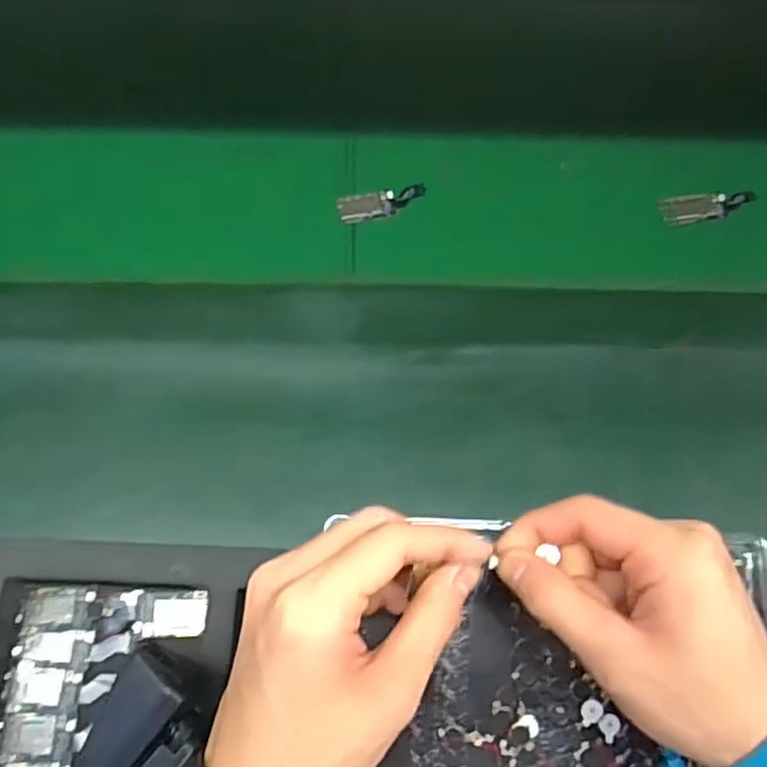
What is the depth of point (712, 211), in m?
0.470
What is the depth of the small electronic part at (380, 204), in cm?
46.7
